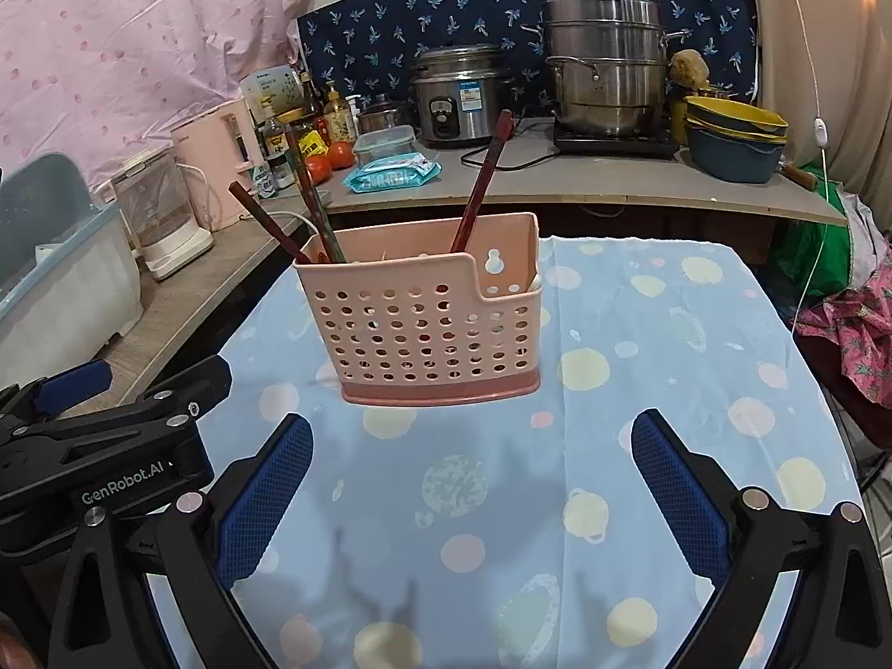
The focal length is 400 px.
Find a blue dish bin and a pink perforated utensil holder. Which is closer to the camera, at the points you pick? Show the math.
Blue dish bin: pixel (738, 161), depth ≈ 60.4 cm
Pink perforated utensil holder: pixel (419, 323), depth ≈ 29.7 cm
Comparison: 29.7 < 60.4
Closer: pink perforated utensil holder
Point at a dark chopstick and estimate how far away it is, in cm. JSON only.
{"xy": [238, 190], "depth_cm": 22.7}
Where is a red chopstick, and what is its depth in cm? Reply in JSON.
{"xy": [476, 207], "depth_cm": 29.3}
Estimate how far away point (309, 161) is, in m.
0.84
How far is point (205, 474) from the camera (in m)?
0.09
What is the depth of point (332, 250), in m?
0.31
